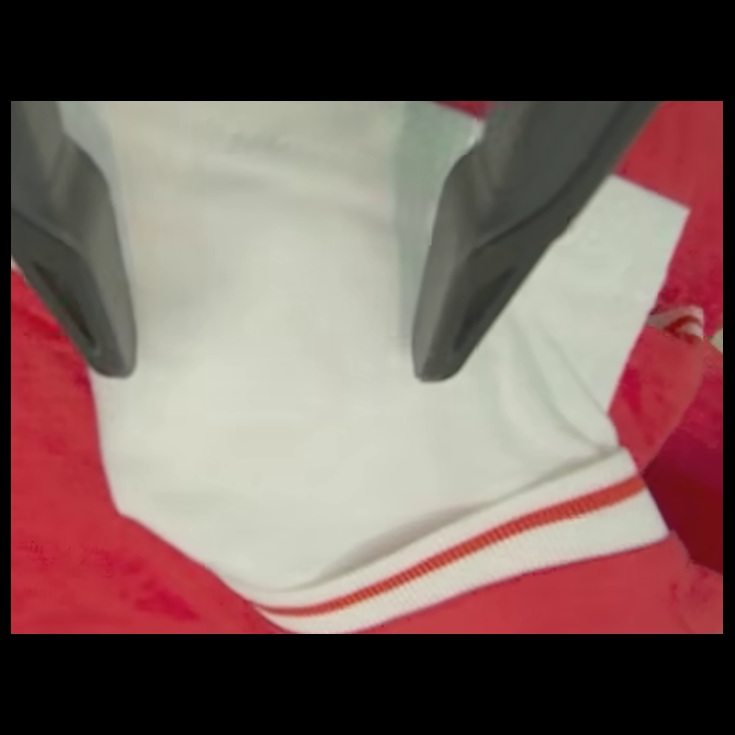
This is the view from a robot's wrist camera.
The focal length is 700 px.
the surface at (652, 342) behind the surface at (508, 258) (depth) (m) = 0.055
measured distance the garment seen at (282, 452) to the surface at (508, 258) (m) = 0.054
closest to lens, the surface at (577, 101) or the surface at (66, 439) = surface at (577, 101)
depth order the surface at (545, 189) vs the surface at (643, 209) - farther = surface at (643, 209)
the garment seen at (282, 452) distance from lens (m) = 0.116
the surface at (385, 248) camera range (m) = 0.112
